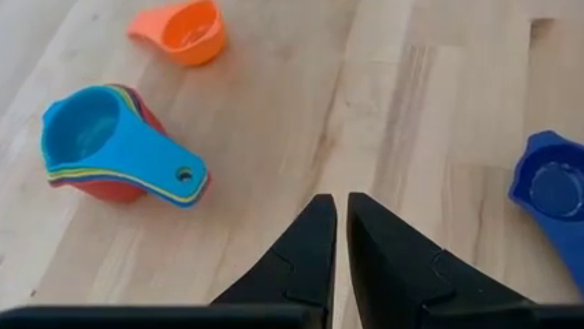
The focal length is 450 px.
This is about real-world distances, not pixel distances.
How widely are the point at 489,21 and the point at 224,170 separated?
241 millimetres

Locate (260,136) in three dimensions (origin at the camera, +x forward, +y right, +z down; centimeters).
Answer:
(35.5, -2.5, -2.2)

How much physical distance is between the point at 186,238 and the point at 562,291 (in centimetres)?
24.7

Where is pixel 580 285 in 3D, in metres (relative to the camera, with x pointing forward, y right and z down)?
(0.237, 0.155, 0.065)

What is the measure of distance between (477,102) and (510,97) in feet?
0.07

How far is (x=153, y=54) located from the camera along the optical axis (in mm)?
430

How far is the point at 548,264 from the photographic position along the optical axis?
26.1cm

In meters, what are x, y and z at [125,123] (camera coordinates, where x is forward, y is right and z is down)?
(0.310, -0.115, -0.029)

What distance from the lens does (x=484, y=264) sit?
0.27m

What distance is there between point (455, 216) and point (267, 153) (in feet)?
0.47

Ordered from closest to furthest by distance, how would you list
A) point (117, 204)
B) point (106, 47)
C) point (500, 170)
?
point (500, 170)
point (117, 204)
point (106, 47)

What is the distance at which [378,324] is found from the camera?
8.2 cm

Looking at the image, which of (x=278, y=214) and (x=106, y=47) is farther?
(x=106, y=47)

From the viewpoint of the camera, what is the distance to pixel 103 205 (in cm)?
36.6

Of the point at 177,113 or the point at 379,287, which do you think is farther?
the point at 177,113

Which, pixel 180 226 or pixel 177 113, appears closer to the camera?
pixel 180 226

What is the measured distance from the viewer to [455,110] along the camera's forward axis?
0.32m

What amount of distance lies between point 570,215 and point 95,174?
301mm

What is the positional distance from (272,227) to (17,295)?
0.684 ft

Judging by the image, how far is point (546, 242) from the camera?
266 mm

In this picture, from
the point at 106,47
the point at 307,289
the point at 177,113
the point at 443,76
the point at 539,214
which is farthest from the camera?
the point at 106,47

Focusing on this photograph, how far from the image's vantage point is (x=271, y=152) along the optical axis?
0.35m

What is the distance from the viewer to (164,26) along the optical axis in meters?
0.39
